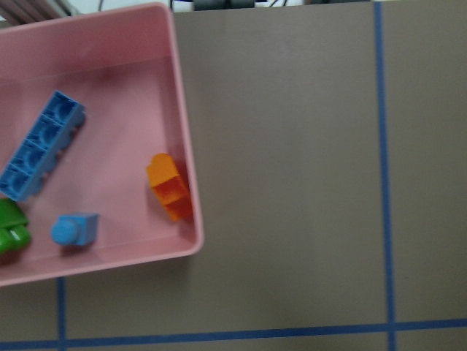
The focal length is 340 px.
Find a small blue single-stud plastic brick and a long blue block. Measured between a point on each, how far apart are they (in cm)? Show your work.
Small blue single-stud plastic brick: at (74, 228), depth ~ 34.8 cm
Long blue block: at (34, 159), depth ~ 38.4 cm
Offset in the image plane ~ 9.6 cm
Depth offset = 38.4 - 34.8 = 3.6 cm
Straight-line distance = sqrt(offset in the image plane**2 + depth offset**2) = sqrt(9.6**2 + 3.6**2) = 10.3 cm
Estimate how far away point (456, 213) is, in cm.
40.6
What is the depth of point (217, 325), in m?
0.40
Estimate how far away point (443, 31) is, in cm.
41.9
